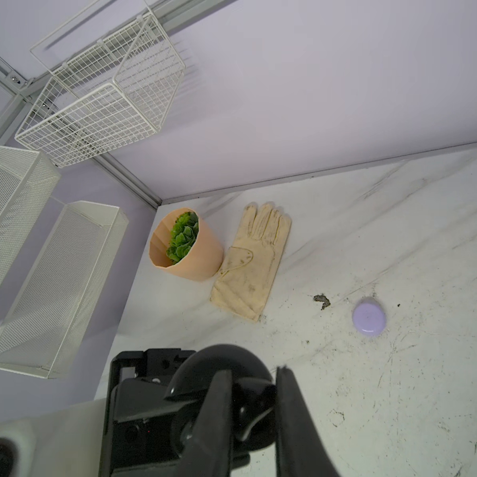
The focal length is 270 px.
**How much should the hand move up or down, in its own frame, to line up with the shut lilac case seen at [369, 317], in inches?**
8.7 in down.

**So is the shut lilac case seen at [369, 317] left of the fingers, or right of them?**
Right.

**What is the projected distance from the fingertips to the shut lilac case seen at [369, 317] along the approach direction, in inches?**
Approx. 10.2 in.

